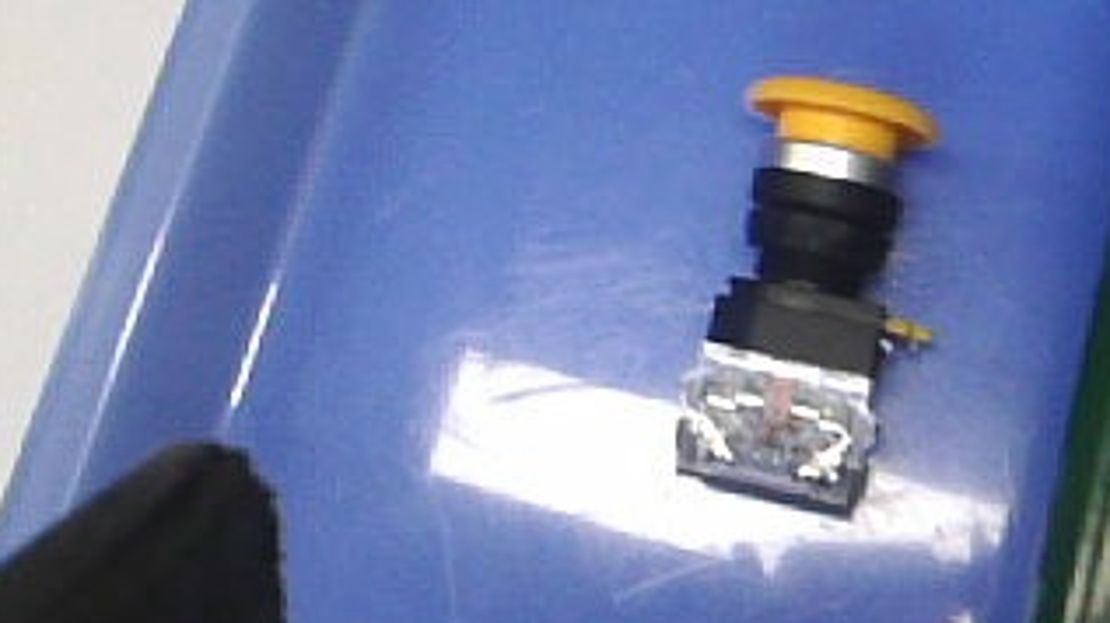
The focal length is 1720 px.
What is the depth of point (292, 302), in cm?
34.8
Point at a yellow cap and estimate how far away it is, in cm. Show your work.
Pixel: (814, 110)
Endpoints: (747, 96), (935, 136)
Span in the image = √((935 − 747)² + (136 − 96)²) = 192 px
Actual span ≈ 3.6 cm
Distance from the camera = focal length × actual span ÷ span in the image = 1720 × 3.6 ÷ 192 = 32.2 cm
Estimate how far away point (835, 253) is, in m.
0.319
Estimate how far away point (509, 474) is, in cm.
33.7
